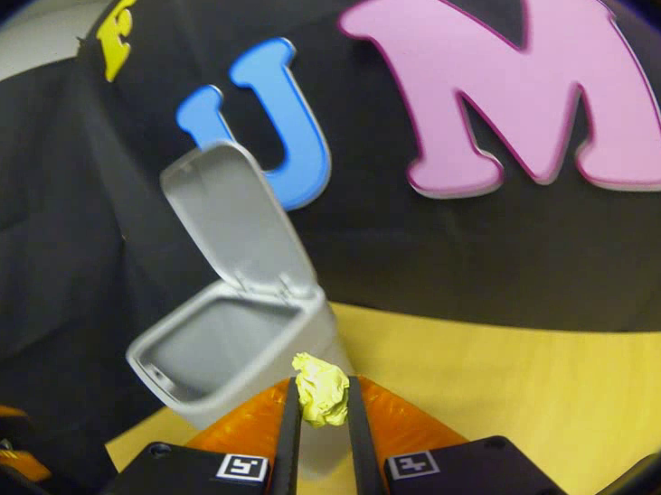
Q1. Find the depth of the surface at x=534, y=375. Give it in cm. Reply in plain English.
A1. The estimated depth of the surface at x=534, y=375 from the camera is 34.4cm.

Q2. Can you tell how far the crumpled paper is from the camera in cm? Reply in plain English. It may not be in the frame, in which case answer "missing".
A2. The crumpled paper lies at roughly 12.5cm from the camera.

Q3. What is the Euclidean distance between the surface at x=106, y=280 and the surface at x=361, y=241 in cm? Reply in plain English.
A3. As the crow flies, the surface at x=106, y=280 to the surface at x=361, y=241 is 76.2cm.

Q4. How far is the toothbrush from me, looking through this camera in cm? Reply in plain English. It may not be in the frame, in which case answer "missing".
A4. missing

